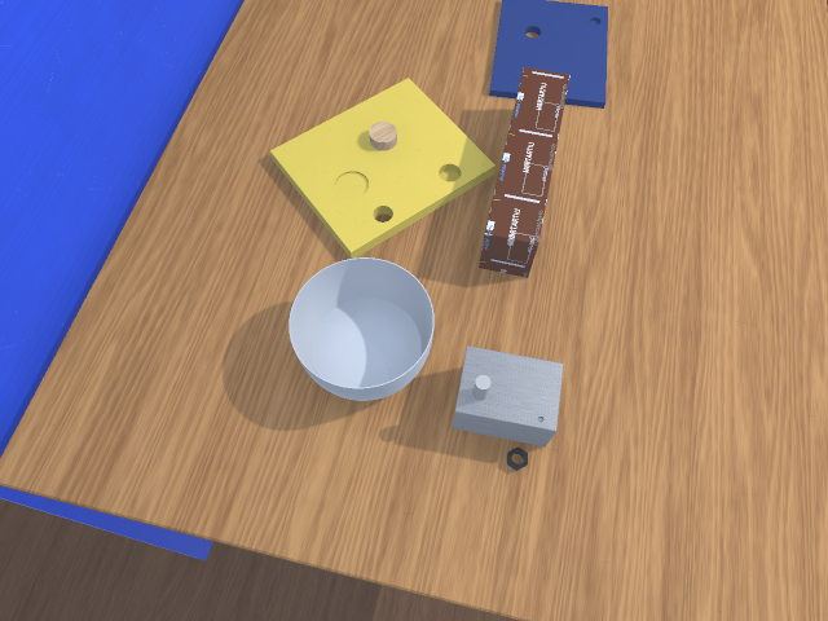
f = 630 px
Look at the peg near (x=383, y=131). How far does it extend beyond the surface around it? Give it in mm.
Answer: 15
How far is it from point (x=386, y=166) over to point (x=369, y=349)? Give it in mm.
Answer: 245
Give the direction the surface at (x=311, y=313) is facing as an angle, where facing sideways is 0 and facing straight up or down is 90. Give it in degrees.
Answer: 14
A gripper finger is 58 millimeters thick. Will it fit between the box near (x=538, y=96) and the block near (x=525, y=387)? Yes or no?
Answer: yes
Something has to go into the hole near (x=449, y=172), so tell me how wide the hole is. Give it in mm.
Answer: 28
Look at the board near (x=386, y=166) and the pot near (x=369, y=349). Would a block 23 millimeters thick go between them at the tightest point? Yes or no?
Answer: yes
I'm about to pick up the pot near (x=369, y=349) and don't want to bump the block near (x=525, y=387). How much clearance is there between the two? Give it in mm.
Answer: 35
